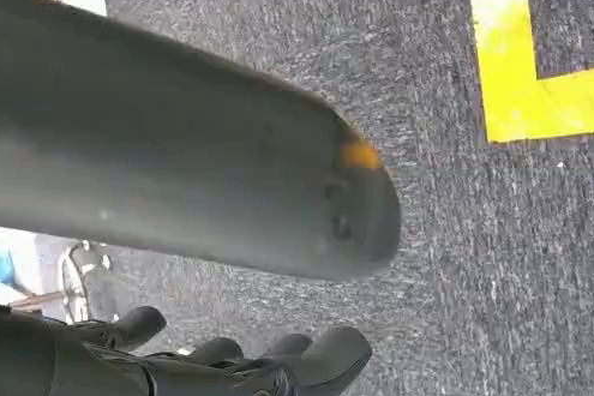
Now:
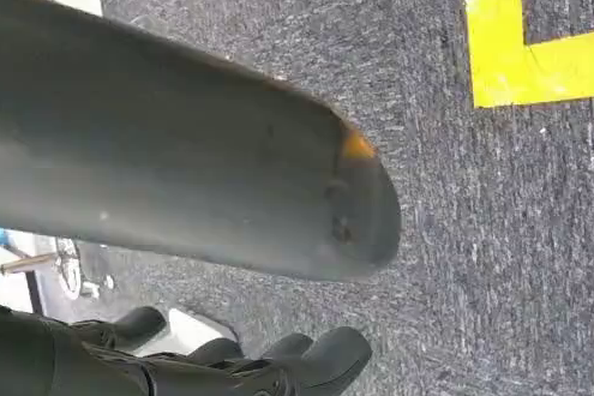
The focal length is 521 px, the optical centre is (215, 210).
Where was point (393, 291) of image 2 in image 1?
[409, 330]
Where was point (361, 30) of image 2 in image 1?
[371, 67]
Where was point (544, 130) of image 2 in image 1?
[561, 164]
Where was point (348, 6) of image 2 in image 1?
[357, 44]
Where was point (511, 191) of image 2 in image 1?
[530, 226]
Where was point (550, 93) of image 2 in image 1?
[566, 126]
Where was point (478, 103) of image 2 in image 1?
[492, 138]
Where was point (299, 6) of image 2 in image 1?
[308, 44]
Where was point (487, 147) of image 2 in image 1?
[503, 182]
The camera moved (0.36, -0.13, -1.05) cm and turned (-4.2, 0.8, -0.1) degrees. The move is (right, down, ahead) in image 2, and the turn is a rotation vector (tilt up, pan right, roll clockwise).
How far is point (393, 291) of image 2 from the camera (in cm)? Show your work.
Match in image 1: (409, 330)
Lens distortion: small
Without the rotation = (409, 330) rotated by (4.2, -0.8, 0.1) degrees = (398, 290)
Parallax in x = 398 - 393 = 5 px, too small to triangulate
Depth ≈ 75.3 cm
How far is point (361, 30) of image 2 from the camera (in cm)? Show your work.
Match in image 1: (371, 67)
Lens distortion: small
Without the rotation = (371, 67) rotated by (4.2, -0.8, 0.1) degrees = (367, 26)
Parallax in x = 367 - 361 = 6 px, too small to triangulate
Depth ≈ 69.1 cm
